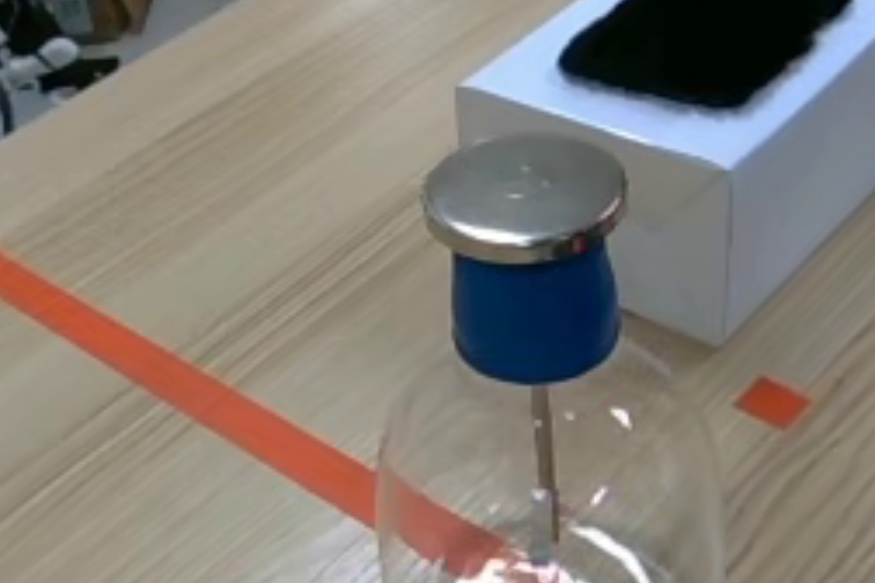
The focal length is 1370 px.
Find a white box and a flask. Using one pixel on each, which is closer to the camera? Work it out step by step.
White box: pixel (737, 192), depth ≈ 45.3 cm
Flask: pixel (553, 550), depth ≈ 33.9 cm
Comparison: 33.9 < 45.3
Closer to the camera: flask
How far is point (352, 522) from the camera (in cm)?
45.6
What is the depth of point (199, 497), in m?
0.477
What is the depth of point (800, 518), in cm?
42.7
